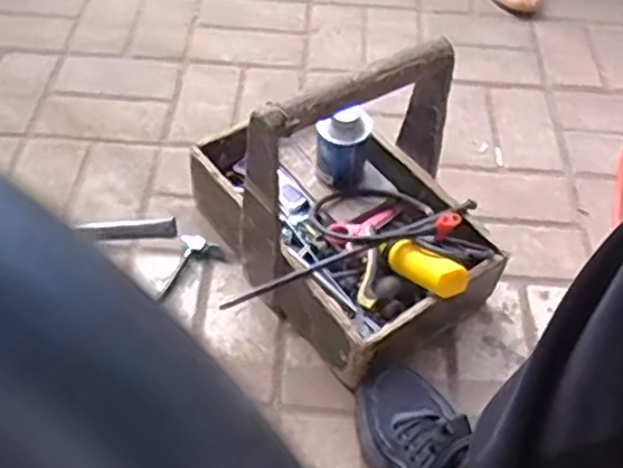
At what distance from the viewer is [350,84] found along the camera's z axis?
2.273ft

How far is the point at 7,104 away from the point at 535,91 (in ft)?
2.69

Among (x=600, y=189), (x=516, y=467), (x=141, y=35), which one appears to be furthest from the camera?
(x=141, y=35)

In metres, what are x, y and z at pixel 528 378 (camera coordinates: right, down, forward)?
(0.152, 0.102, 0.498)

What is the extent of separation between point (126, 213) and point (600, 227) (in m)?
0.63

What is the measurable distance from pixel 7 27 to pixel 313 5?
20.42 inches

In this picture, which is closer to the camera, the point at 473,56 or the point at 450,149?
the point at 450,149

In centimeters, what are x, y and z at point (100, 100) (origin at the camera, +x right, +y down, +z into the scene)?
(-31.9, -20.2, 105.8)

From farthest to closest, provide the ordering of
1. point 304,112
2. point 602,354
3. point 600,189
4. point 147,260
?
point 600,189 → point 147,260 → point 304,112 → point 602,354

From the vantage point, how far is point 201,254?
88.2 centimetres

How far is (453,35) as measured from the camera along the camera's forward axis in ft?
3.96

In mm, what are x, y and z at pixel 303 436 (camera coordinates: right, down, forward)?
(-8, 216, 755)

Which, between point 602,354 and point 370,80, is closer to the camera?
point 602,354

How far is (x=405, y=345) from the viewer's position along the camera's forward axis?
82.3cm

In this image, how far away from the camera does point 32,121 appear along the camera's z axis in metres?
1.03

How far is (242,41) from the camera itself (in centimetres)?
116.6

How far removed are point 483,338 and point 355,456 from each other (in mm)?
218

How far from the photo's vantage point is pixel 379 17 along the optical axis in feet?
4.05

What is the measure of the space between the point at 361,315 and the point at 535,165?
0.41 m

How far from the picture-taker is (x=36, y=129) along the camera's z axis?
1.03 metres

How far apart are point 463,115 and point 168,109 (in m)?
0.45

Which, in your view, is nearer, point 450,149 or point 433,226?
point 433,226

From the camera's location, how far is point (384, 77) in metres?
0.71
